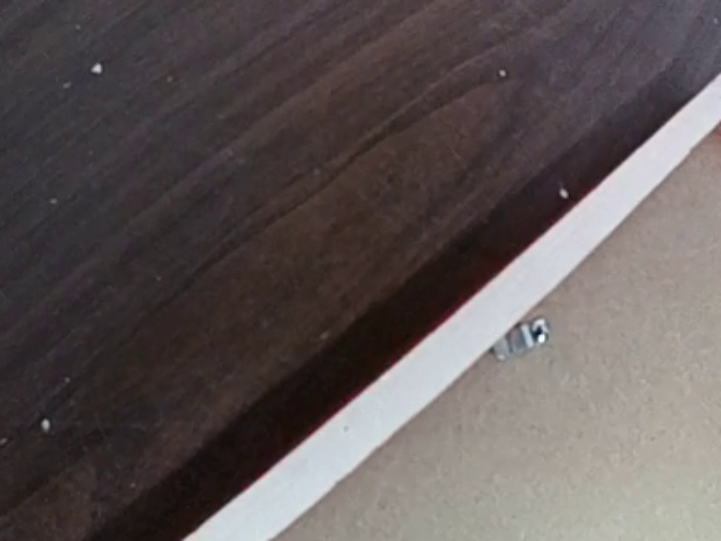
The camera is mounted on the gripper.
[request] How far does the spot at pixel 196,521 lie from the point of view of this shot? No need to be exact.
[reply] 18cm
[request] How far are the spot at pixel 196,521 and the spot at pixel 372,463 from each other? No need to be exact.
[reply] 6cm
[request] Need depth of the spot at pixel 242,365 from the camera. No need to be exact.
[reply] 19cm
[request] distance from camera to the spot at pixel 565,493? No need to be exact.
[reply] 19cm
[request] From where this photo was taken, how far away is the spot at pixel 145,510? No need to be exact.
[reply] 18cm
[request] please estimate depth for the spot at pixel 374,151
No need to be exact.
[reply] 22cm
